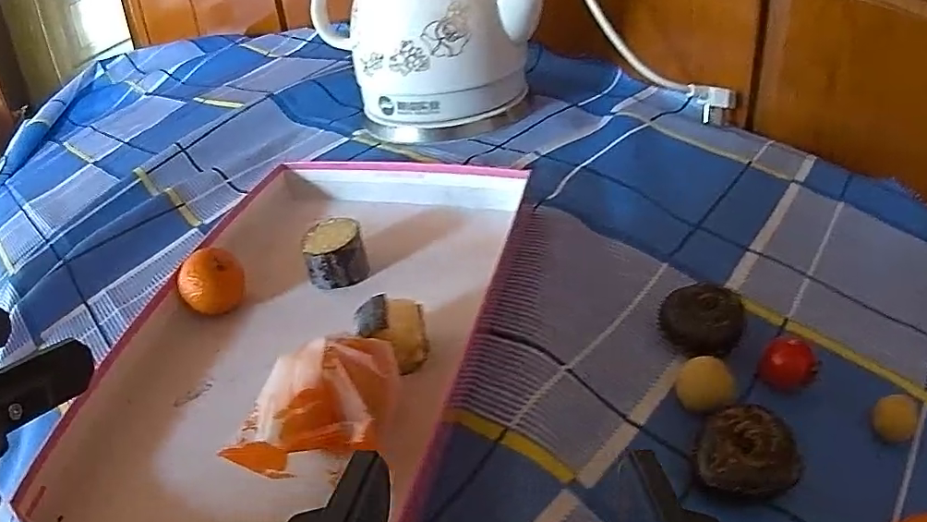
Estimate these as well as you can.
Does the dark cut cylinder have a width above 9 cm? True or false?
false
Hey, the place where the dark cut cylinder near column 335, row 250 is: how would the white flowered electric kettle near column 437, row 36 have to move to get there, in the camera's left/right, up/down and forward/back?
left by 4.2 cm; down by 17.4 cm; back by 9.0 cm
